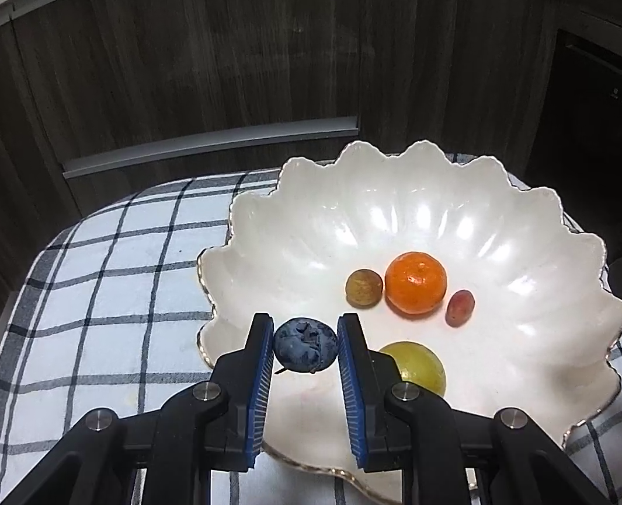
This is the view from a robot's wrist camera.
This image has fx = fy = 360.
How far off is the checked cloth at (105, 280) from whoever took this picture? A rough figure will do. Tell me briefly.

Close to 29cm.

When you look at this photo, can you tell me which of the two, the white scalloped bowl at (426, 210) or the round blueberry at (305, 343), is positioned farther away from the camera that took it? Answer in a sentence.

The white scalloped bowl is further away.

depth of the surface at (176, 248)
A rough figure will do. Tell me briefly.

Approximately 32cm.

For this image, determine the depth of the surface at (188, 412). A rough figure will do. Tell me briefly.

About 7cm.

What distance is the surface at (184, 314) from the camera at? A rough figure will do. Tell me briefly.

About 27cm.

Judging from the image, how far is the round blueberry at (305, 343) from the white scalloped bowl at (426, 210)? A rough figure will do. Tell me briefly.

Just about 23cm.

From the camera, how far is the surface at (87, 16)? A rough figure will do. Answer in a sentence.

It's 39cm away.

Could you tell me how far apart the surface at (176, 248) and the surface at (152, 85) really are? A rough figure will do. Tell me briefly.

approx 36cm

